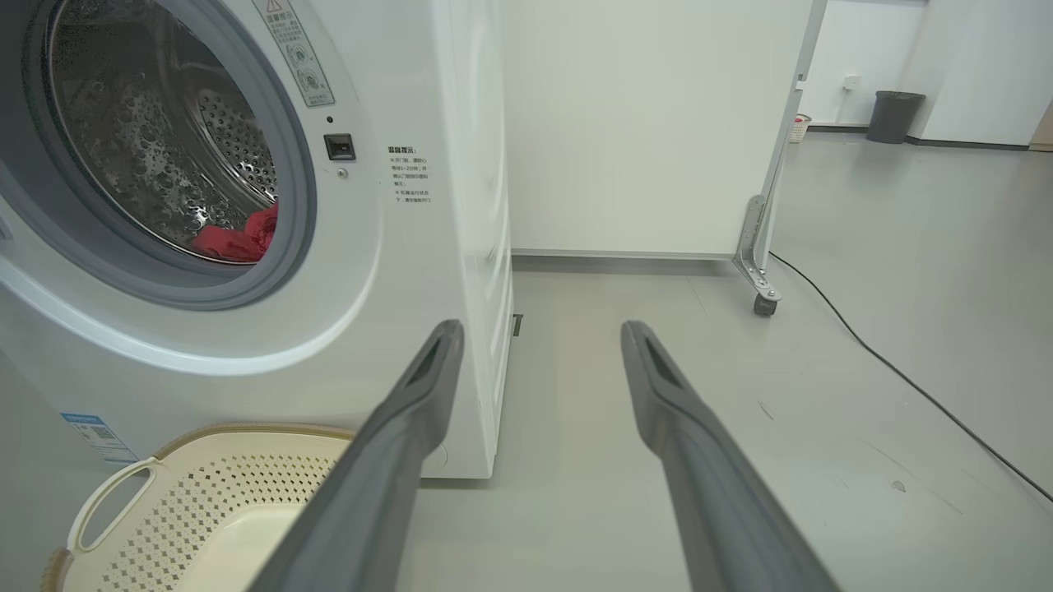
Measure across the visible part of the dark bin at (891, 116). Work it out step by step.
Actual span ≈ 25.0 cm
Edge pixels: (872, 112), (912, 121)
Span in the image = sqrt((912 - 872)^2 + (121 - 112)^2) = 41 px
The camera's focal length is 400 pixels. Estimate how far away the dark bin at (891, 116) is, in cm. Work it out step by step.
Distance = focal length * actual span / span in the image = 400 * 25.0 / 41 = 243.9 cm
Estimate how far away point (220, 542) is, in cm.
51.2
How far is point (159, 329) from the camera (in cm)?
43.7
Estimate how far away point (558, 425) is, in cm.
68.3
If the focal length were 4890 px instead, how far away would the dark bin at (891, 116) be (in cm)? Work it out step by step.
Distance = focal length * actual span / span in the image = 4890 * 25.0 / 41 = 2981.7 cm
